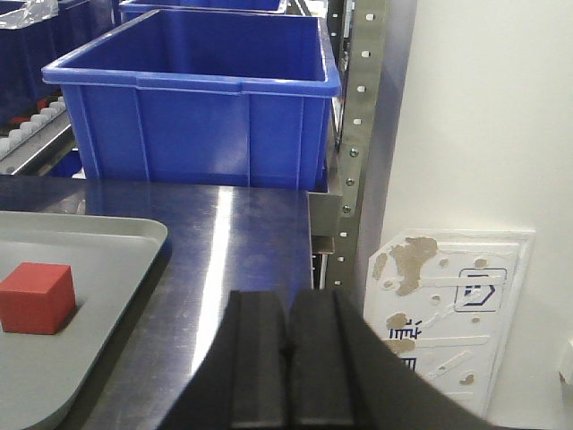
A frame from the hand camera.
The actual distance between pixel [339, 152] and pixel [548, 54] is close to 37.9 cm.
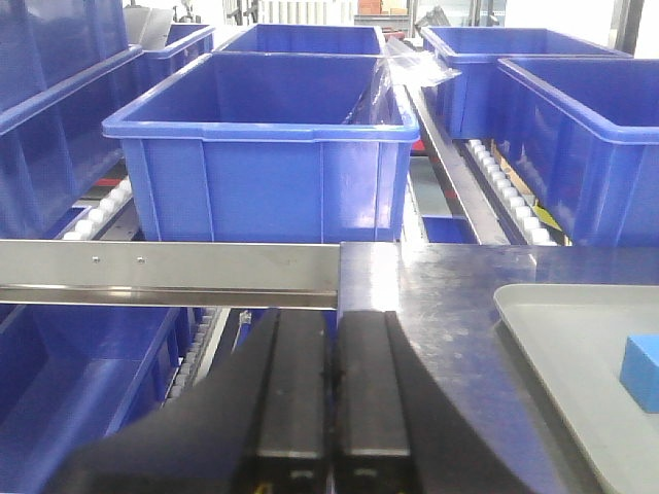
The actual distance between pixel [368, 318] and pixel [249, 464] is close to 5.1 cm.
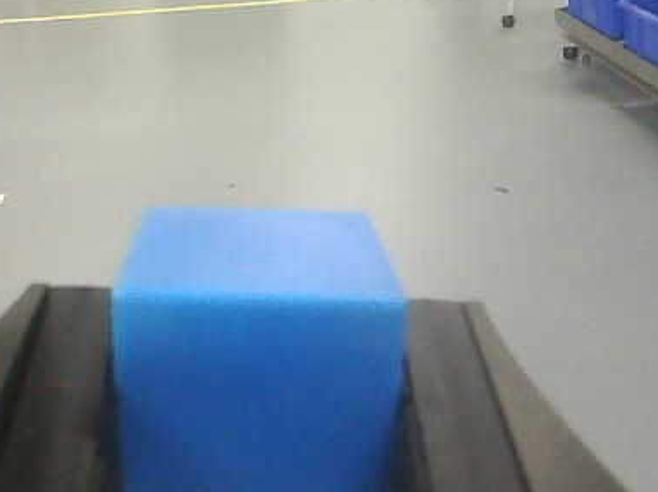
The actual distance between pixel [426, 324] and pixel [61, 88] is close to 318.2 cm.
